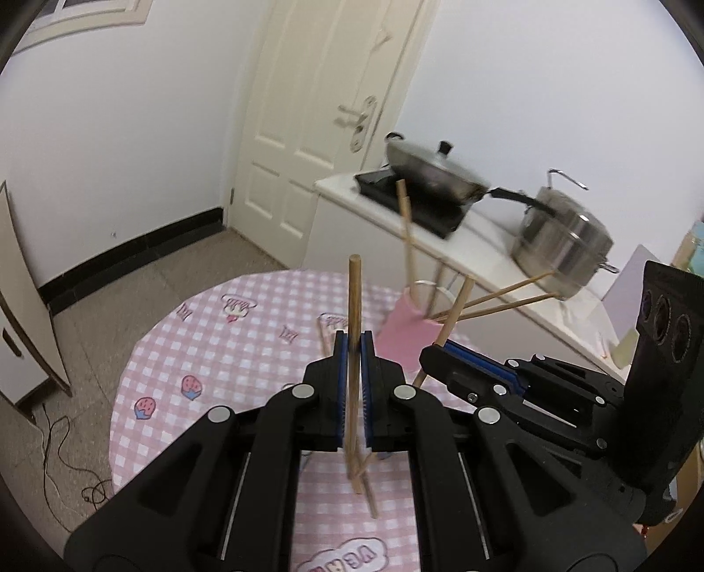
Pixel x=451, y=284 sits 56.5 cm from the camera.
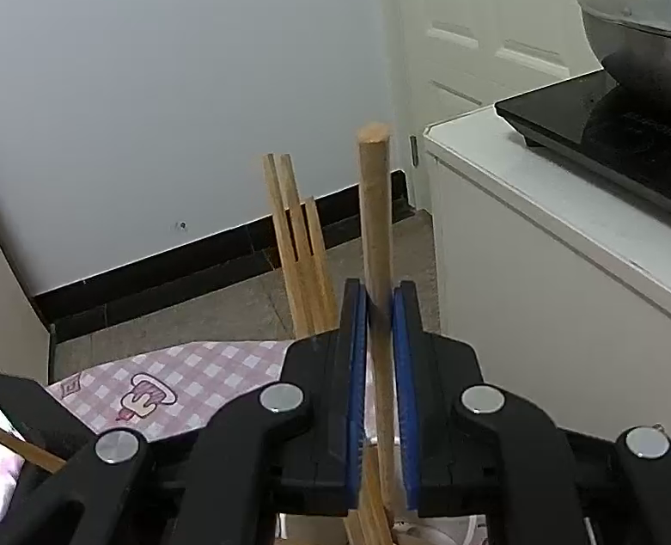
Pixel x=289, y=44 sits 148.7 cm from the camera.
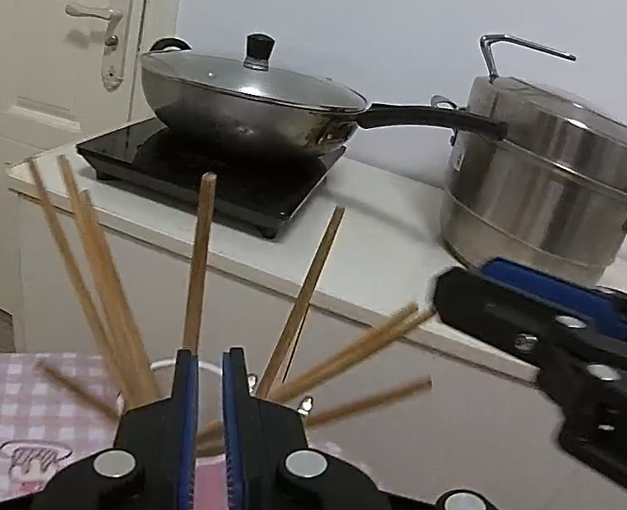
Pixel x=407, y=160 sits 94.4 cm from the camera.
